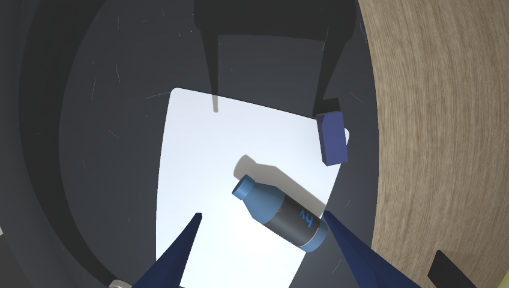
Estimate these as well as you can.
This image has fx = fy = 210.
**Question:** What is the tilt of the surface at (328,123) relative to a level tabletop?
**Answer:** 0°

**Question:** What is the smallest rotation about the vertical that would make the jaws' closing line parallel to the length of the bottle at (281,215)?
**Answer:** 38°

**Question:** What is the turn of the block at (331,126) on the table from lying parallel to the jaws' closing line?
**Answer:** 78°

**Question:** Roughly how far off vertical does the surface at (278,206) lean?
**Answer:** 56°

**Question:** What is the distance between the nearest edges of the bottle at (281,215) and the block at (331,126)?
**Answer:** 58 mm

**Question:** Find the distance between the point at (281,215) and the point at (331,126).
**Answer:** 118 mm

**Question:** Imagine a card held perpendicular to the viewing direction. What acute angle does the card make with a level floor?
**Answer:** 11°

